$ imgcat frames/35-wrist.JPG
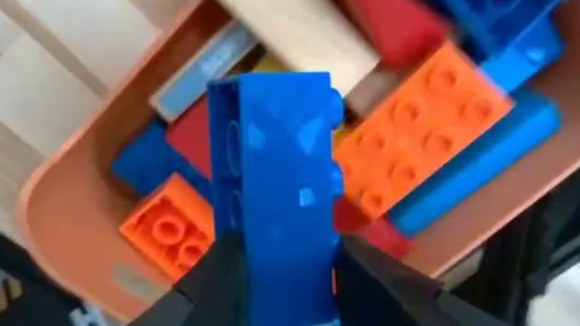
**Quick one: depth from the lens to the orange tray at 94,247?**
18.4 cm.

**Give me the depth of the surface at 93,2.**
19.9 cm.

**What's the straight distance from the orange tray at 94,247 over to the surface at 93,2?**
10.8 cm.

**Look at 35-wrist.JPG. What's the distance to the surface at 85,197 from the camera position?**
19.2 cm.

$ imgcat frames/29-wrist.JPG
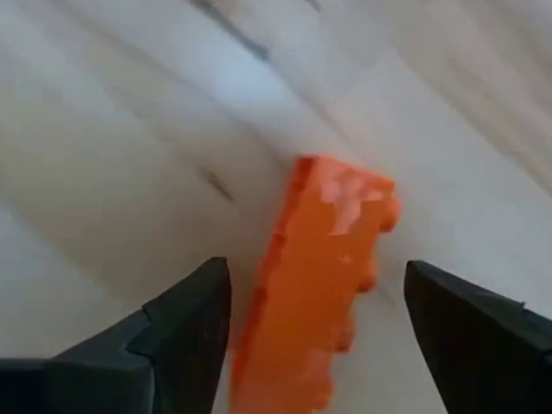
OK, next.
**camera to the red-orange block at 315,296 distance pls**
9.3 cm.

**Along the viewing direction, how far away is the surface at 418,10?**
11.6 cm.

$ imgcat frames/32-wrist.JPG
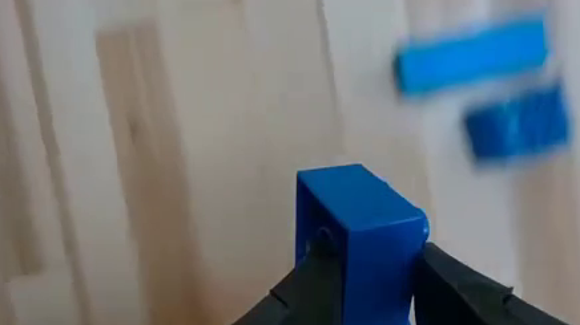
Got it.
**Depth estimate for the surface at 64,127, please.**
27.3 cm.

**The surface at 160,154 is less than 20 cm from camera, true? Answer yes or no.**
No.

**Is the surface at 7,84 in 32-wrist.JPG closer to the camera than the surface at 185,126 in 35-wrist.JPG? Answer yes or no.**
No.

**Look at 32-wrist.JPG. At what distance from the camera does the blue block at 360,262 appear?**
9.0 cm.

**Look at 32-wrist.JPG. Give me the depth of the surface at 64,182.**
27.5 cm.

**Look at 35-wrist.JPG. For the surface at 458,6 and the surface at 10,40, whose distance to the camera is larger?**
The surface at 10,40.

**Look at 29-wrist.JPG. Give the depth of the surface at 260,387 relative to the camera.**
9.4 cm.

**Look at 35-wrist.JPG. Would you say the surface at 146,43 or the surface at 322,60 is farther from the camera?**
The surface at 146,43.

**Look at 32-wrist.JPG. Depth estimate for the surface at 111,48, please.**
26.5 cm.

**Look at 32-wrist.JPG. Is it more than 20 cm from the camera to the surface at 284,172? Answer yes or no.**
Yes.

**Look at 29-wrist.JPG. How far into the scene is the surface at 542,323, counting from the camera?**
6.7 cm.

